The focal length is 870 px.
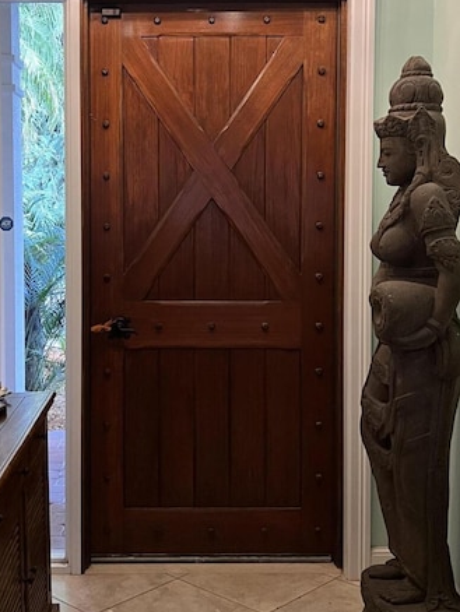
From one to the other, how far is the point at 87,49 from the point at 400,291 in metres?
1.51

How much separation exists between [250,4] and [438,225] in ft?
4.21

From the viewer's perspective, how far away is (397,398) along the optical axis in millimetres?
2649

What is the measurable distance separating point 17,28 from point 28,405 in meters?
2.27

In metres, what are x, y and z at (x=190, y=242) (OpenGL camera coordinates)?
(-0.15, 0.25, -3.32)

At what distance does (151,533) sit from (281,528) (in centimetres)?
51

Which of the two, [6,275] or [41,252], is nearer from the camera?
[6,275]

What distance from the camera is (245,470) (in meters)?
3.45

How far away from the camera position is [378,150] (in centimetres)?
326

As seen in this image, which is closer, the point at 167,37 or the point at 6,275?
the point at 167,37

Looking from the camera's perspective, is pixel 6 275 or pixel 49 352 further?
pixel 49 352

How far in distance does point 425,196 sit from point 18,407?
133 centimetres

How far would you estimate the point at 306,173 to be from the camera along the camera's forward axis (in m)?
3.31

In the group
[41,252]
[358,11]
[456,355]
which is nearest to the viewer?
[456,355]

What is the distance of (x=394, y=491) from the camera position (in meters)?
2.72

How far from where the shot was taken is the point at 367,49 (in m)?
3.14

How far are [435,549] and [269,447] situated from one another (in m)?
0.89

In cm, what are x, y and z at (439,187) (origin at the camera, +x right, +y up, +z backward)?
(60, 34, -252)

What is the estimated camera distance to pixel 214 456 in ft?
11.3

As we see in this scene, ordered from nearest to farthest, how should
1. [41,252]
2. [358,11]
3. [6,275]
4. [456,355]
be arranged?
[456,355], [358,11], [6,275], [41,252]

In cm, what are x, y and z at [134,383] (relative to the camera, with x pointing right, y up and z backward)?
(-37, -30, -338)

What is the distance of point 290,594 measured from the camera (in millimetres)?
3253

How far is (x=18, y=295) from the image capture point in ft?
14.8
